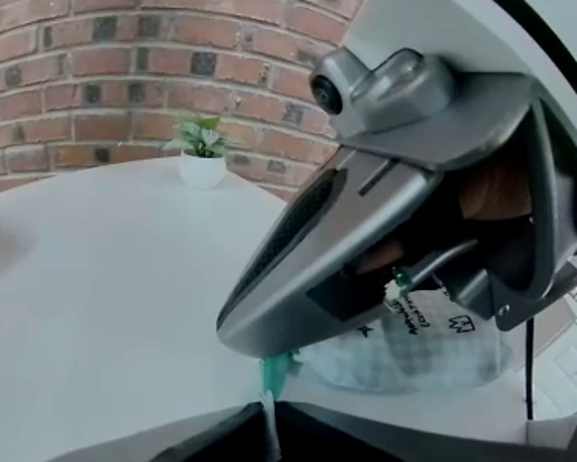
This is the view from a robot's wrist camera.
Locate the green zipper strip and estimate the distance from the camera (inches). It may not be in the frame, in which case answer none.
(273,375), 4 inches

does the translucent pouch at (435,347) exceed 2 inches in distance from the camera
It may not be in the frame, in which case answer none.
yes

